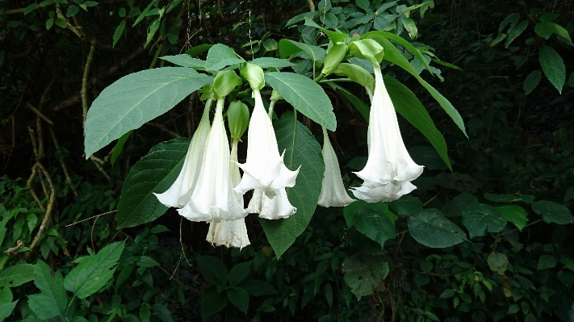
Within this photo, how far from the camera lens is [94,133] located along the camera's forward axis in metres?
0.38

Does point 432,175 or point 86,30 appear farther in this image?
point 432,175

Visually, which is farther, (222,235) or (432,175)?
(432,175)

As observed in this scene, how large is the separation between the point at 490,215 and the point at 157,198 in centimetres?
104

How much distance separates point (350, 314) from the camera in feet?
5.06

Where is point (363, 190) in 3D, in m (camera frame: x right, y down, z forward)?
(0.11, 0.04, 0.54)

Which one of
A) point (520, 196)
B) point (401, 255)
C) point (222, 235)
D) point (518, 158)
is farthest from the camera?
point (518, 158)

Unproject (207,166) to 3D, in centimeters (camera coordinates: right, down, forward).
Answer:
(-10, 1, 52)

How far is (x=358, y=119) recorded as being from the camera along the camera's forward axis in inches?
67.3

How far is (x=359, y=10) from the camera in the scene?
3.82 feet

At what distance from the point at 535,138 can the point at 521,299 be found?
4.51 ft

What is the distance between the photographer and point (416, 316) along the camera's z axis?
1596 mm

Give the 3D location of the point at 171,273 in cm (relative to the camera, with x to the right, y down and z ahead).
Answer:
(-51, 49, 173)

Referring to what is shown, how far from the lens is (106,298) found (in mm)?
1482

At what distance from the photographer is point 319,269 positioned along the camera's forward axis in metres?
1.56

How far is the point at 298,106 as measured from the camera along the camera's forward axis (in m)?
0.45

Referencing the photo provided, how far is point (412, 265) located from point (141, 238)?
1102mm

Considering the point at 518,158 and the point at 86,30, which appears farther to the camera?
the point at 518,158

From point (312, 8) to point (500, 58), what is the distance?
150 cm

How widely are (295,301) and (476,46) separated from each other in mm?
1551

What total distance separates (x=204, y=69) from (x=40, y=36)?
61.9 inches

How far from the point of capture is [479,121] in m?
1.94

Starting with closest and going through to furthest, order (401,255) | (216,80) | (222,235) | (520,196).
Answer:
1. (216,80)
2. (222,235)
3. (520,196)
4. (401,255)
